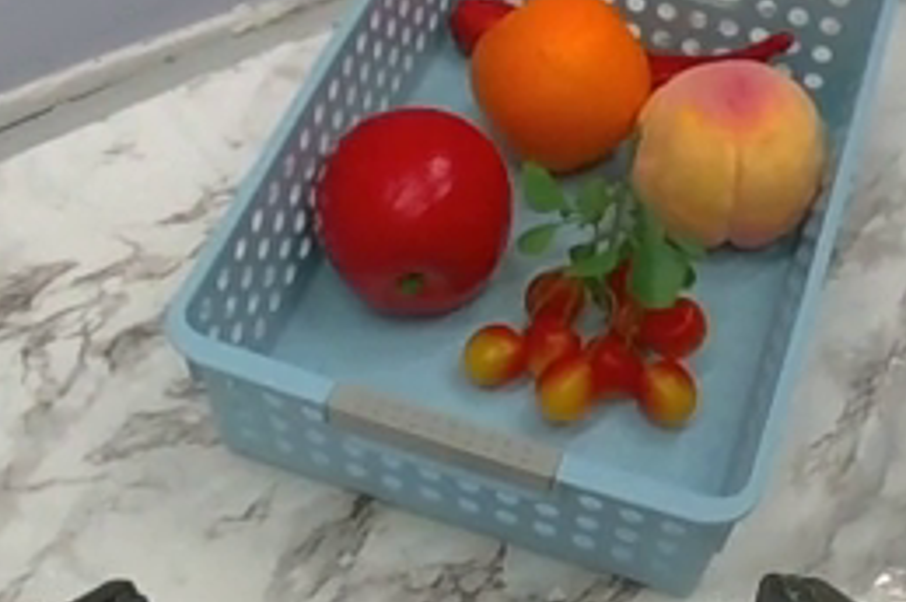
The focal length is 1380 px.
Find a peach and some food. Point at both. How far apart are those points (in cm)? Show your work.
Peach: pixel (729, 166), depth ≈ 54.8 cm
Food: pixel (418, 194), depth ≈ 51.6 cm
Offset across the image ≈ 12.3 cm
Depth offset = 54.8 - 51.6 = 3.2 cm
Total distance = sqrt(offset across the image^2 + depth offset^2) = sqrt(12.3^2 + 3.2^2) = 12.7 cm
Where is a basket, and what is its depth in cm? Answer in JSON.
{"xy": [355, 400], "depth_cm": 45.7}
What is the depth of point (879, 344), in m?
0.58
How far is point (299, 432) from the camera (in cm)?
49.6
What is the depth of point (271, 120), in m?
0.63
